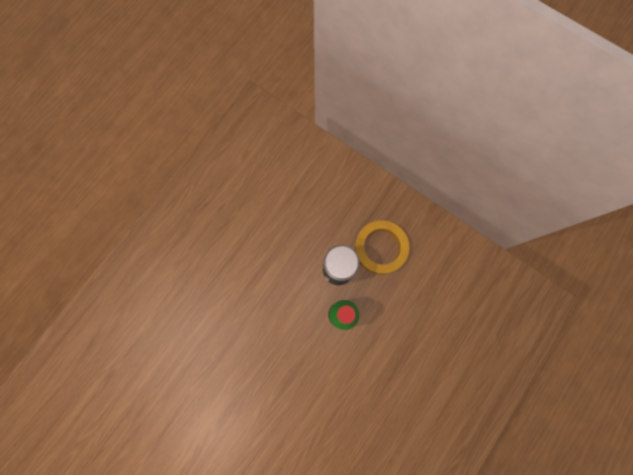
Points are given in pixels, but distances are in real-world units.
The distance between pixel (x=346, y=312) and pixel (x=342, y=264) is 0.087 m.
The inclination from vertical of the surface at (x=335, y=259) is 90 degrees.
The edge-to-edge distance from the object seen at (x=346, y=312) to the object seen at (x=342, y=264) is 0.033 m.
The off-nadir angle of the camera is 11 degrees.
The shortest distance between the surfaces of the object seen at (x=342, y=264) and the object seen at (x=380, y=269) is 0.013 m.
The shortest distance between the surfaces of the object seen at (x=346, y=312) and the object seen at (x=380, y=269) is 0.080 m.
